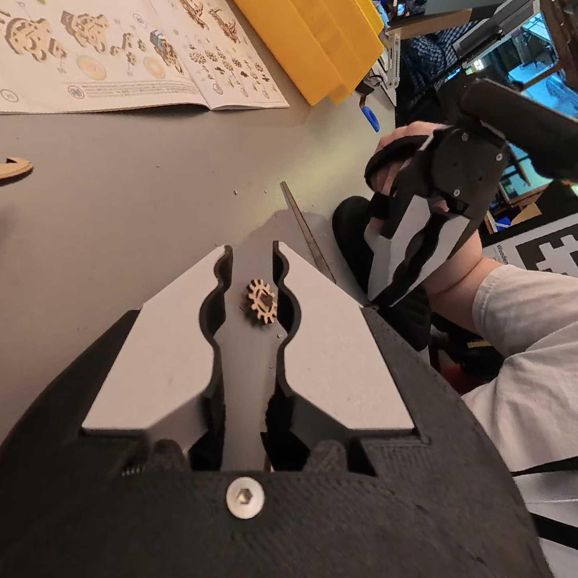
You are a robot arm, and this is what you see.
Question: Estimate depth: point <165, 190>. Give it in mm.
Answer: 178mm.

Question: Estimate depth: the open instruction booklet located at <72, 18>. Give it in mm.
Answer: 161mm.

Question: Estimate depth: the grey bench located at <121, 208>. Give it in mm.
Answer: 151mm.

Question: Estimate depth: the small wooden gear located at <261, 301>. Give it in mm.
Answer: 200mm.

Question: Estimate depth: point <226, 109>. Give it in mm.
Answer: 260mm.

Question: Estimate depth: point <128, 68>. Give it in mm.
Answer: 179mm.

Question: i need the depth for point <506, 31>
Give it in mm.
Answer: 1452mm.

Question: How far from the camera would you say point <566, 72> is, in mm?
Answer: 5252mm.

